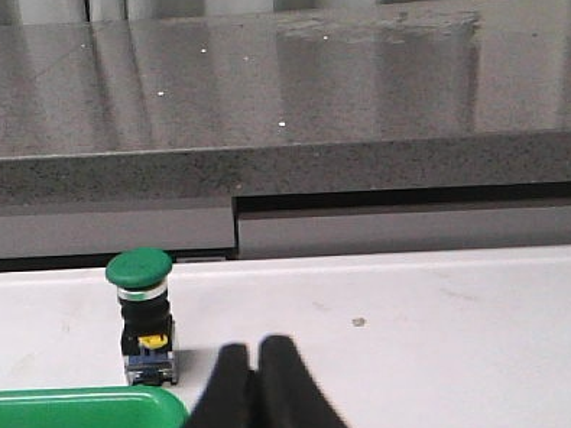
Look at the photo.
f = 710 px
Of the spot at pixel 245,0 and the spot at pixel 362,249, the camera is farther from the spot at pixel 245,0.
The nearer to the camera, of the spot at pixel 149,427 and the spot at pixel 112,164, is the spot at pixel 149,427.
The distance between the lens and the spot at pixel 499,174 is 52.5 cm.
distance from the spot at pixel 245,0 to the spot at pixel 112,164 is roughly 63.6 cm
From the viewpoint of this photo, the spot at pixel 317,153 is 51.7 cm away.
